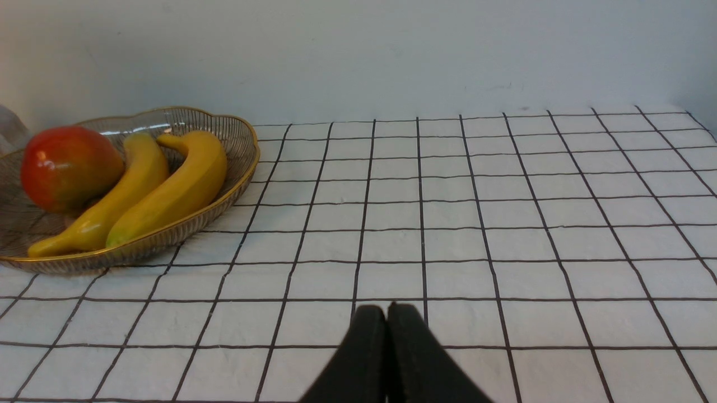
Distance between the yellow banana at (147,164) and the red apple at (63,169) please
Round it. About 6 centimeters.
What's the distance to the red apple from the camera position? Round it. About 41 centimeters.
